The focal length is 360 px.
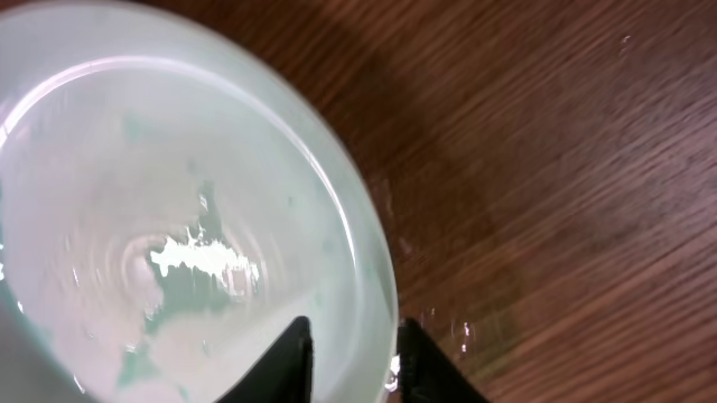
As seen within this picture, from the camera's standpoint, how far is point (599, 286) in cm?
12.8

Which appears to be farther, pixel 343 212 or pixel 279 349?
pixel 343 212

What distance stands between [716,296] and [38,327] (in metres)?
0.261

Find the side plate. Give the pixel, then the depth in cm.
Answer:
(168, 224), 13.4 cm

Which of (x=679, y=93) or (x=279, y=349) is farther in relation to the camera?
(x=679, y=93)

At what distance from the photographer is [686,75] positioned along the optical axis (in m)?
0.109

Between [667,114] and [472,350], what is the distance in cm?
10.4

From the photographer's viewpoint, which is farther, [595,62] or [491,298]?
[491,298]

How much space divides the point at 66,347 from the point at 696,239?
24.6 cm

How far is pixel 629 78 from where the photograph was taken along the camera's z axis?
0.364 ft

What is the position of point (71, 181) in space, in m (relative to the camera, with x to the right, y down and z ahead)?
(-0.107, -0.007, 0.136)

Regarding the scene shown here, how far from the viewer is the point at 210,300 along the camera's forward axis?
0.141 metres

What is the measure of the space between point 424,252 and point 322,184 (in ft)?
0.147

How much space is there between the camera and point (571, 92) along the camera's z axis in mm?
114

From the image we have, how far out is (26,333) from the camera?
0.502 feet

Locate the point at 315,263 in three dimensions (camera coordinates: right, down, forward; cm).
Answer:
(-1.4, 2.3, 13.1)

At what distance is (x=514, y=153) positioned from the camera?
12.0 centimetres

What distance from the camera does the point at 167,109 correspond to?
0.406 feet
